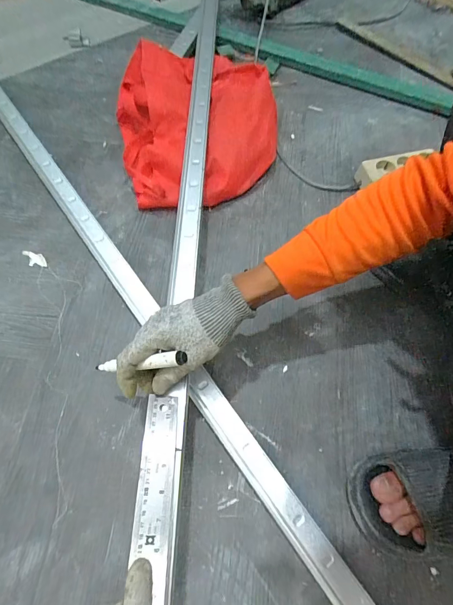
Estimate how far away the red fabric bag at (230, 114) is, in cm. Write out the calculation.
Endpoints: (148, 40), (148, 209)
Physical size ≈ 33.2 cm
Size in the image = 209 − 40 = 169 px
Focal length ≈ 350 px
Distance from the camera = focal length × physical size ÷ size in the image = 350 × 33.2 ÷ 169 = 68.8 cm
